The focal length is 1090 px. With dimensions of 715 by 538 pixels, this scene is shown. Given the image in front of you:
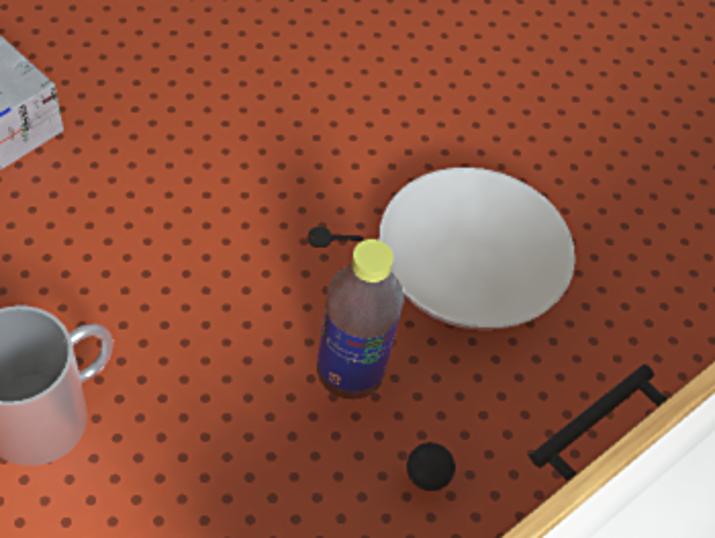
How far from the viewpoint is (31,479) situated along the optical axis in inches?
34.29

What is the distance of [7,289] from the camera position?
0.971 meters

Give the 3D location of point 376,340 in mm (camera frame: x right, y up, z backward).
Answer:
(15, -57, -866)

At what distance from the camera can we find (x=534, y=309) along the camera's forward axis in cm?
98.9

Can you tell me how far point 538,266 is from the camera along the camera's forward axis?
3.379 ft

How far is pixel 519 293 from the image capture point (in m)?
1.018

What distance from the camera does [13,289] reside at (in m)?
0.971

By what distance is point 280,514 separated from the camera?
34.57 inches

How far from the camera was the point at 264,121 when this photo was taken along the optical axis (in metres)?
1.115

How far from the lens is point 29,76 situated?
40.49 inches

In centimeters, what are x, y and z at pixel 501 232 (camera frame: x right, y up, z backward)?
(13.7, 3.5, -105.6)

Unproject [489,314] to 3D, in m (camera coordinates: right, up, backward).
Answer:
(0.119, -0.041, -1.001)
